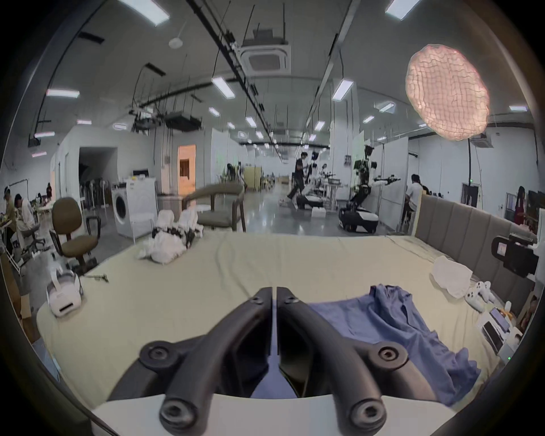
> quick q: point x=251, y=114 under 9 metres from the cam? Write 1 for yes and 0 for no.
1
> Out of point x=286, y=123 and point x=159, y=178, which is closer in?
Point x=159, y=178.
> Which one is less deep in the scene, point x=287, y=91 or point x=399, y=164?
Point x=399, y=164.
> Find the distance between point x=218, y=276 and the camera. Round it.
0.6 metres.
